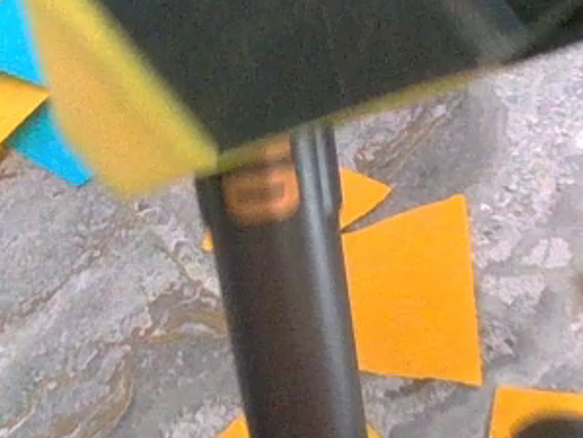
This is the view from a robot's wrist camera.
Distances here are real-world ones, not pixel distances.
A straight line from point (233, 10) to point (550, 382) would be 187 mm long.
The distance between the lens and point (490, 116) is 278 mm.
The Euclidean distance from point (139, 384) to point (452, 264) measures 110 mm.
